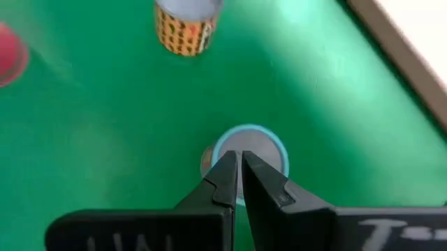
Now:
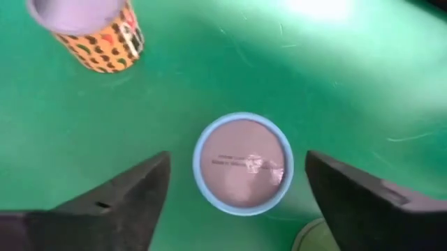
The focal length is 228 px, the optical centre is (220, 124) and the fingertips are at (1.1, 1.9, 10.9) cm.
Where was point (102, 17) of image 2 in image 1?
[198, 14]
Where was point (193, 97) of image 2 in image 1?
[227, 101]
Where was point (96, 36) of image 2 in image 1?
[186, 24]
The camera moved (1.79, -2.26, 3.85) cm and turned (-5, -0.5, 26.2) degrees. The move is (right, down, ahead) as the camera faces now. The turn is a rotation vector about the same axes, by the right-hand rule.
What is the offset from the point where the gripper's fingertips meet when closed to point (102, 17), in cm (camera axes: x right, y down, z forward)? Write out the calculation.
In image 1: (198, 14)
Lens distortion: small
Without the rotation = (198, 14) rotated by (5, 0.5, -26.2) degrees = (146, 11)
Parallax in x = 146 − 102 = 44 px
Pixels from centre = 146 − 220 = -74 px
Depth = (focal length × move right − pixels from centre × move ahead) ÷ parallax = (228 × 1.79 − (-74) × 3.85) ÷ 44 = (408.12 − (-284.9)) ÷ 44 = 693.02 ÷ 44 = 15.8 cm
Right of the camera = (x − centre x) × depth ÷ focal length = (102 − 220) × 15.8 ÷ 228 = -8.2 cm
Down from the camera = (y − centre y) × depth ÷ focal length = (17 − 124) × 15.8 ÷ 228 = -7.4 cm
Offset = (right, down, depth) − fingertips = (-8.2, -7.4, 15.8) − (1.1, 1.9, 10.9) = (-9.3, -9.3, 4.9) cm
Between the fingers? no
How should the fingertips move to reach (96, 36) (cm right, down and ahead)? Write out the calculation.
In image 1: (186, 24)
Lens distortion: small
Without the rotation = (186, 24) rotated by (5, 0.5, -26.2) degrees = (140, 27)
Parallax in x = 140 − 96 = 44 px
Pixels from centre = 140 − 220 = -80 px
Depth = (focal length × move right − pixels from centre × move ahead) ÷ parallax = (228 × 1.79 − (-80) × 3.85) ÷ 44 = (408.12 − (-308)) ÷ 44 = 716.12 ÷ 44 = 16.3 cm
Right of the camera ≈ -9.0 cm
Down from the camera ≈ -6.4 cm
Offset = (right, down, depth) − fingertips = (-9.0, -6.4, 16.3) − (1.1, 1.9, 10.9) = (-10.1, -8.3, 5.4) cm
Between the fingers? no
